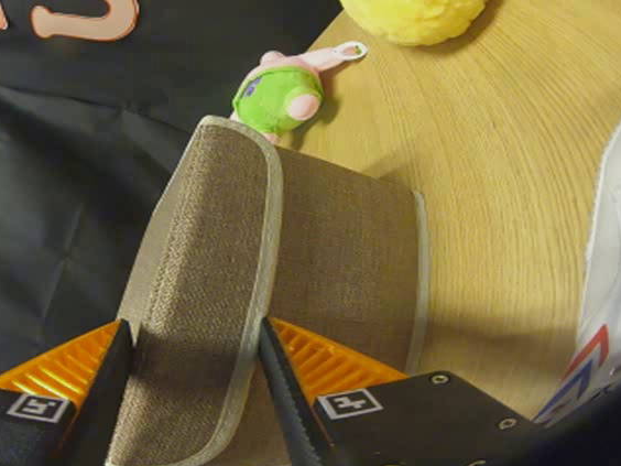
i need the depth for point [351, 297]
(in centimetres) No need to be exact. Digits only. 18
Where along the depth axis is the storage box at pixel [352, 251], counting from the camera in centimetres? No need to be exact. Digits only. 19
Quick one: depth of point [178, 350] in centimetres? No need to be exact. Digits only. 12
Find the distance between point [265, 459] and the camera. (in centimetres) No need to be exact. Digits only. 15
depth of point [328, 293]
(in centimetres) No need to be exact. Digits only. 18
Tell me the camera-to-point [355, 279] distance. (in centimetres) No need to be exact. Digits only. 19
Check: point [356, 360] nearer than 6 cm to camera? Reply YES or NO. NO.
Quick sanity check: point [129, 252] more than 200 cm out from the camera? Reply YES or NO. NO.
